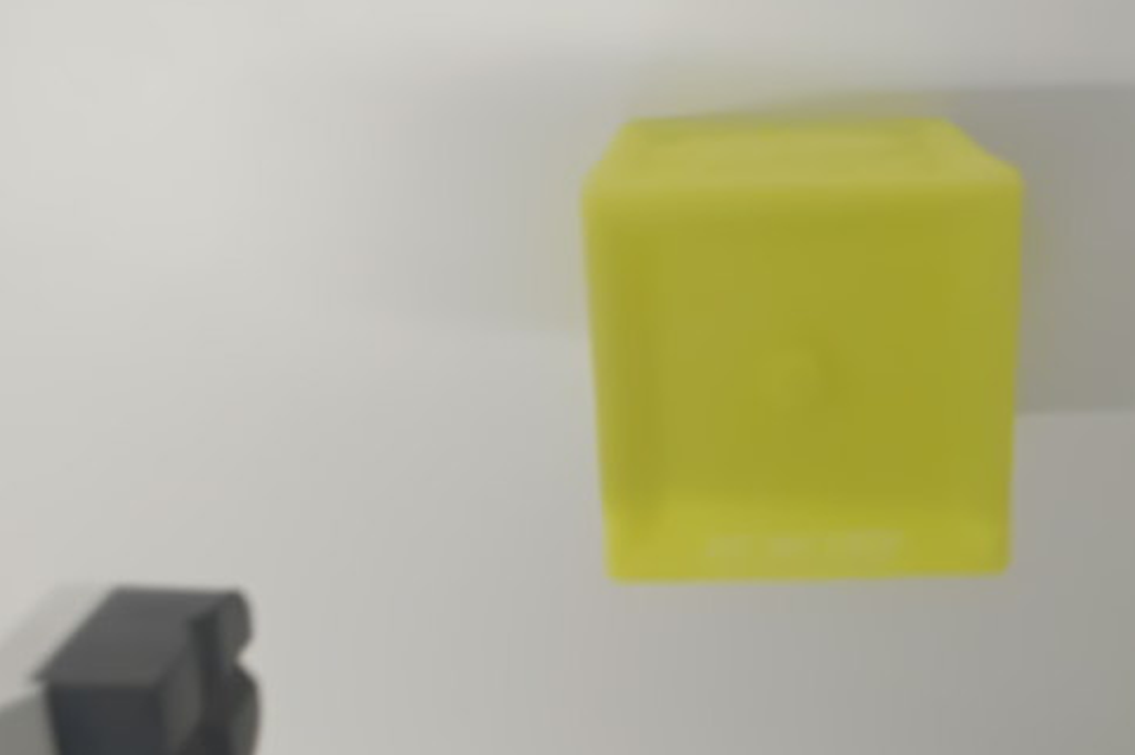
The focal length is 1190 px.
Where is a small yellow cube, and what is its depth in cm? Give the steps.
Location: (805, 281)
Edge pixels: (595, 350), (1012, 344)
Span in pixels = √((1012 - 595)² + (350 - 344)²) = 417 px
Actual span ≈ 5.5 cm
Depth = focal length · actual span / span in pixels = 1190 · 5.5 / 417 = 15.7 cm
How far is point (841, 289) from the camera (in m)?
0.153
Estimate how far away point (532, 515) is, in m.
0.219
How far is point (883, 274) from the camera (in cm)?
15.3
